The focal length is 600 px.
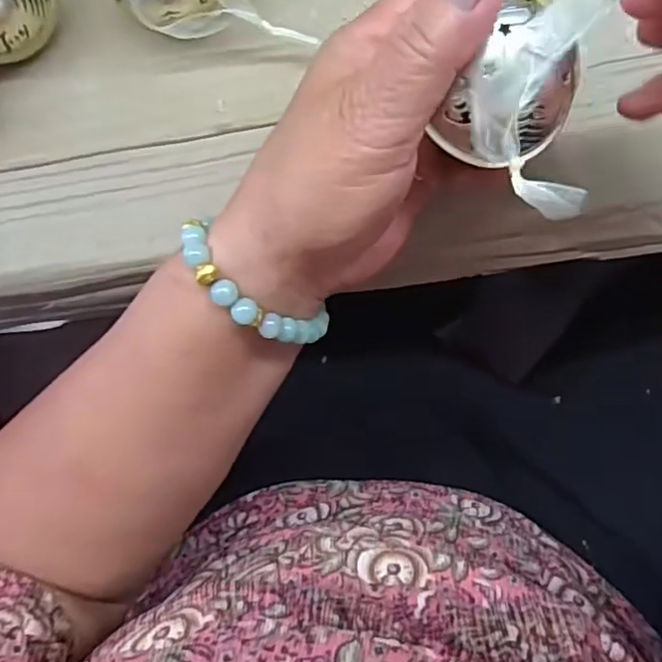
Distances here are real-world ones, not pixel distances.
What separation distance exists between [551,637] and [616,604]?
16.3 centimetres

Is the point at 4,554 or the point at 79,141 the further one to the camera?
the point at 79,141

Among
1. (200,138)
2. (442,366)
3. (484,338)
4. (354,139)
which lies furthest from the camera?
(484,338)

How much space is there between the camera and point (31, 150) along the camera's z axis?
11.97 inches

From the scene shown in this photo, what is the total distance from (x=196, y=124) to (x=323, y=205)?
5.43 inches

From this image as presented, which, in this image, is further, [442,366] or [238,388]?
[442,366]

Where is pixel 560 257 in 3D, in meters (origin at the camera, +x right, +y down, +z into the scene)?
(0.113, -0.037, 0.285)

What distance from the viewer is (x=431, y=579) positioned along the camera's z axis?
28.1 centimetres

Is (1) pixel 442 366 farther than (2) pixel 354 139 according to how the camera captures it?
Yes

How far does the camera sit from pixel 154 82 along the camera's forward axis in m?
0.297

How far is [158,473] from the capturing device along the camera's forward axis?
0.259 meters

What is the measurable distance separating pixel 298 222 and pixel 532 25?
9.2 cm

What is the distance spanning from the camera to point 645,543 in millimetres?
396

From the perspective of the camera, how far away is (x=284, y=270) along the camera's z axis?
20.7cm

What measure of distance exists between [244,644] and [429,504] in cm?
19.6

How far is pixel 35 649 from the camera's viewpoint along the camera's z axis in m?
0.229

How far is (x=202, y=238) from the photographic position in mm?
212

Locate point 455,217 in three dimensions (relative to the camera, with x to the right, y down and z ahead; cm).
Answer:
(5.9, -5.4, 27.2)

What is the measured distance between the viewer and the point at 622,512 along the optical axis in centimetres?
40.6

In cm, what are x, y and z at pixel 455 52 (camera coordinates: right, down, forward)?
(3.5, -7.9, 16.0)

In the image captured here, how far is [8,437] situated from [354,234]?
0.577ft

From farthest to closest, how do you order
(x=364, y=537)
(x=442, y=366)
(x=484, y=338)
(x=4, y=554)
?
(x=484, y=338) → (x=442, y=366) → (x=364, y=537) → (x=4, y=554)

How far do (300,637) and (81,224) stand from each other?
20.1 cm
